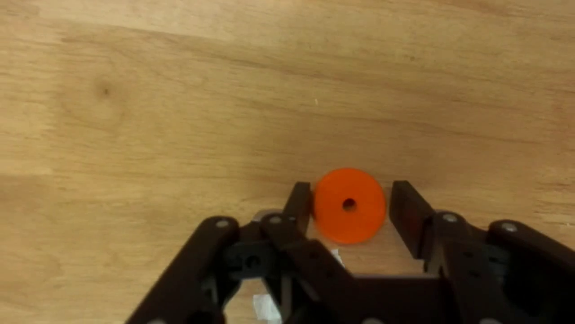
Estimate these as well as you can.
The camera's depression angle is 86 deg.
